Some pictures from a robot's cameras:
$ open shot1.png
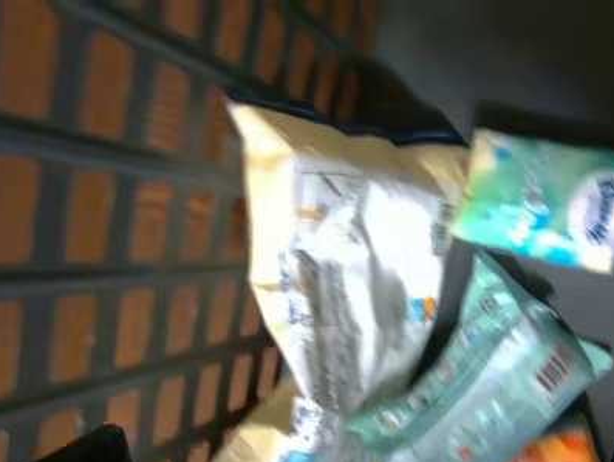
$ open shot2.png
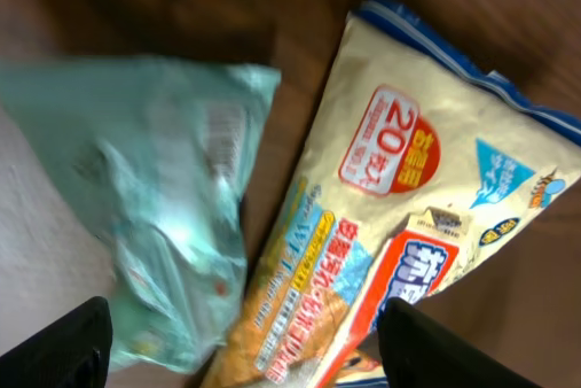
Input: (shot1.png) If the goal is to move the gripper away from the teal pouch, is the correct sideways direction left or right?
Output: left
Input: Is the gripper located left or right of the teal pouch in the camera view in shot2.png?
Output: right
